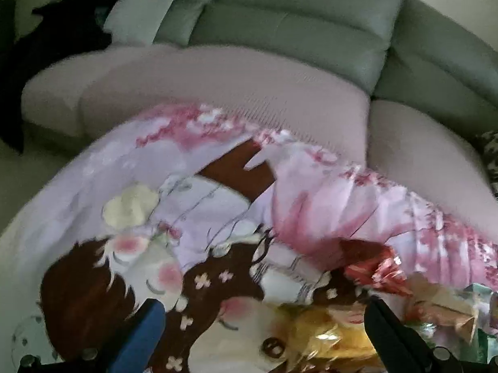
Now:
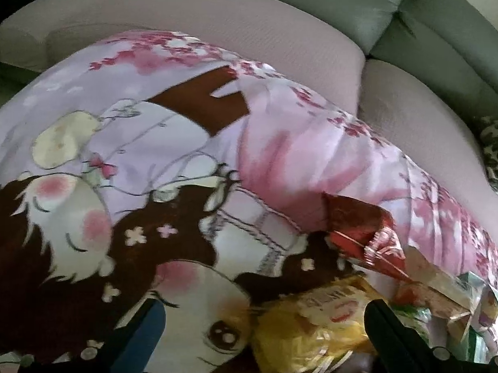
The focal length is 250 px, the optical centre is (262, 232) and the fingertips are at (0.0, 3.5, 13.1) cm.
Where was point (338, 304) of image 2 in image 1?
[352, 314]
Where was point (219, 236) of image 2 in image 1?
[264, 278]
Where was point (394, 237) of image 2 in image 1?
[397, 264]
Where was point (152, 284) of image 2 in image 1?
[218, 314]
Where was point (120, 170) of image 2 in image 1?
[185, 233]
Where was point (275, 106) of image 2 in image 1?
[295, 170]
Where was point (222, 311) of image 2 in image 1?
[271, 330]
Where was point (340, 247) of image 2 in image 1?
[355, 278]
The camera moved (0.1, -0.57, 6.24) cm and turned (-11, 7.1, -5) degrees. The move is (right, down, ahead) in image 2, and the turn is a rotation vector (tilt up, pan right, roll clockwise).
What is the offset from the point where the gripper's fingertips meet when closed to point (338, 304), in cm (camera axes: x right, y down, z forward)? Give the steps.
In image 1: (352, 314)
Lens distortion: too large to triangulate
Depth by eye ≈ 13.0 cm
Right of the camera ≈ 4.2 cm
Down from the camera ≈ 4.0 cm
Offset = (right, down, depth) - fingertips = (4.2, 4.0, 13.0) - (0.0, 3.5, 13.1) = (4.2, 0.5, -0.1) cm
If I closed now, would that point be between the fingertips? maybe
